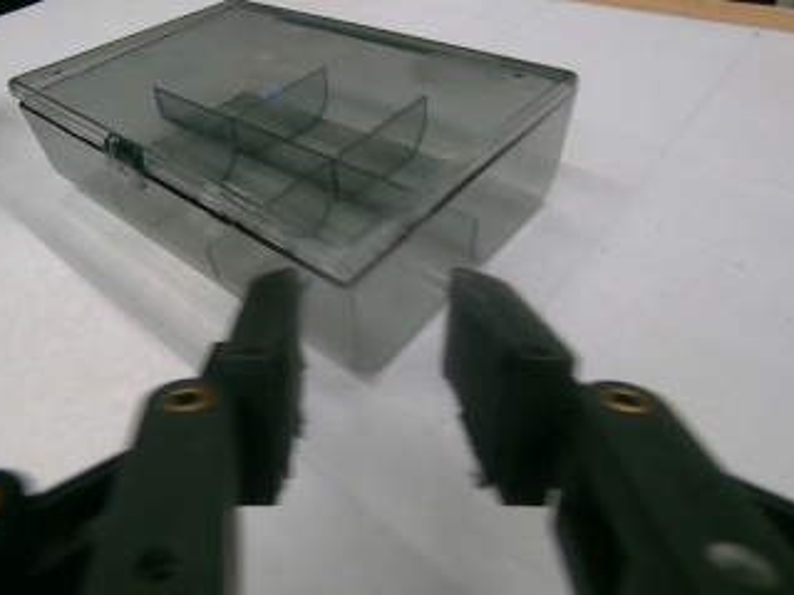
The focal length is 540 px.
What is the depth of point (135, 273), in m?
0.206
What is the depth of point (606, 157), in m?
0.229
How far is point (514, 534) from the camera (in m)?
0.127
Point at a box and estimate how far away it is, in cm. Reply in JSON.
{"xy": [323, 97], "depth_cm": 26.4}
